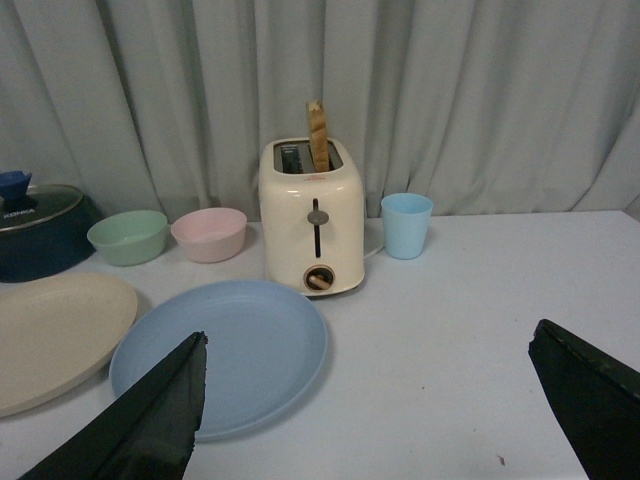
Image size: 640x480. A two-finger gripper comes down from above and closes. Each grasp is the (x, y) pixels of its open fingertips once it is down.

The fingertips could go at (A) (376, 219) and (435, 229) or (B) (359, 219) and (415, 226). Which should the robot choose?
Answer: A

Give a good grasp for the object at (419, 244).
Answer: [[376, 222], [434, 229]]

